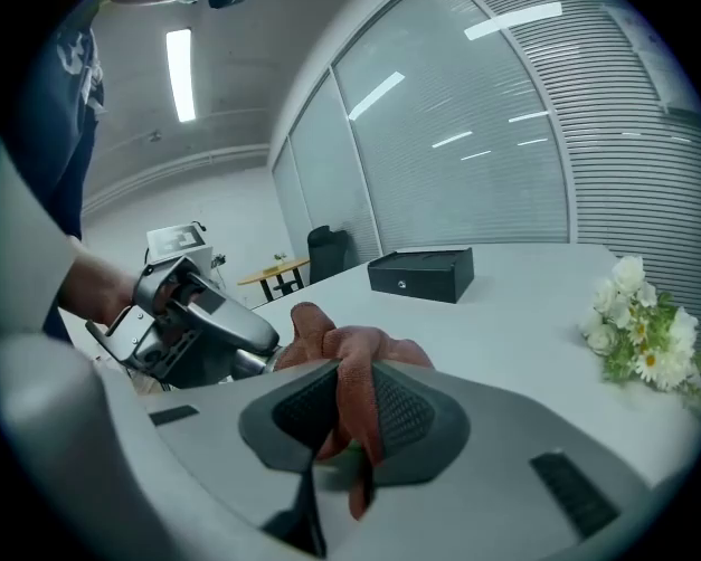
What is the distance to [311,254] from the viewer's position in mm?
1667

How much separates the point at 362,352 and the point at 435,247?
884mm

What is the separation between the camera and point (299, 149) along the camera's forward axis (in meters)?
1.620

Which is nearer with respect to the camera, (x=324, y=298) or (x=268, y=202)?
(x=324, y=298)

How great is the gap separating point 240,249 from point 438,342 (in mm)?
3055

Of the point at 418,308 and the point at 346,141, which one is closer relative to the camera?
the point at 418,308

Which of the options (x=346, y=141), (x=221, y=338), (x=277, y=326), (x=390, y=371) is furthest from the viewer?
(x=346, y=141)

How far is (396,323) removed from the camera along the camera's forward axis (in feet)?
0.999

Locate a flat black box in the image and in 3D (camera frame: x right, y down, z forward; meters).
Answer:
(422,273), at (0.149, -0.015, 0.335)

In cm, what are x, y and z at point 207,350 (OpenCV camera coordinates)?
(-12.1, 5.9, 11.4)

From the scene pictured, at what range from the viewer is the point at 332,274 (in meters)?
1.554

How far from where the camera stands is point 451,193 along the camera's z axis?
70.6 cm

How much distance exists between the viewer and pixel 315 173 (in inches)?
60.92

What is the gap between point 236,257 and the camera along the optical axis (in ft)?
8.169

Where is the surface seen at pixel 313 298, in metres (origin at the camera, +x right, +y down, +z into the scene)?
(-0.124, 0.062, 0.560)

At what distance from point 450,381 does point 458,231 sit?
0.900m

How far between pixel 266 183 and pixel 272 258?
52.54 inches

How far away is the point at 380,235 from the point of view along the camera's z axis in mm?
1202
